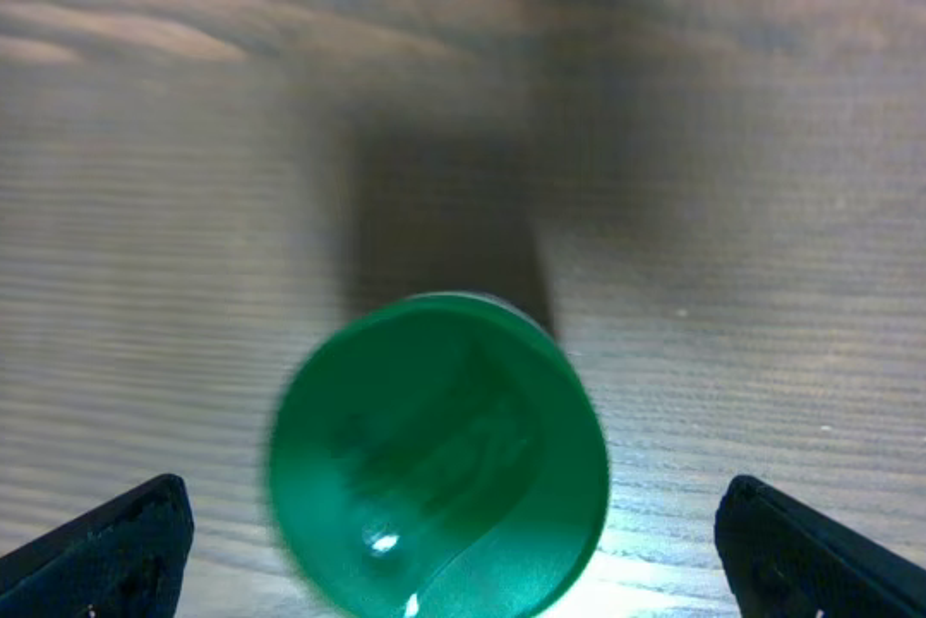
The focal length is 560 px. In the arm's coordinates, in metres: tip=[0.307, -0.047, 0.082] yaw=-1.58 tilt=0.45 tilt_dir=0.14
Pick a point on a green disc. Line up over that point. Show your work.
Green disc: at (438, 457)
Going straight down, the gripper lands at: (445, 496)
Error right in the image ≈ -0.001 m
Error up in the image ≈ 0.007 m
Image right, in the arm's axes = (cos(yaw), sin(yaw)) = (cos(-1.58), sin(-1.58)) = (-0.009, -1.000)
Image up, in the arm's axes = (-sin(yaw), cos(yaw)) = (1.000, -0.009)
Move = error right × image right + error up × image up = -0.001 × (-0.009, -1.000) + 0.007 × (1.000, -0.009) = (0.007, 0.001) m
Target = tip + move = (0.307, -0.047) + (0.007, 0.001) = (0.314, -0.046) m
Distance to move = √(0.007² + 0.001²) = 0.007 m
Lined up to begin with (within 0.02 m)? 0.007 < 0.02, so yes
